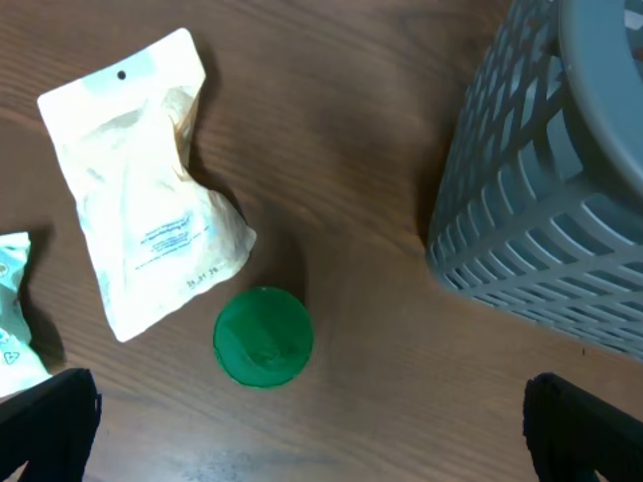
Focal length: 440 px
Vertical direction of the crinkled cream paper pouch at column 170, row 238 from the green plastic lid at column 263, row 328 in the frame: up
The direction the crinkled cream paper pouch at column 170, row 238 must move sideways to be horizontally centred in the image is right.
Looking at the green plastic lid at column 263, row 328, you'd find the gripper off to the right in this shot.
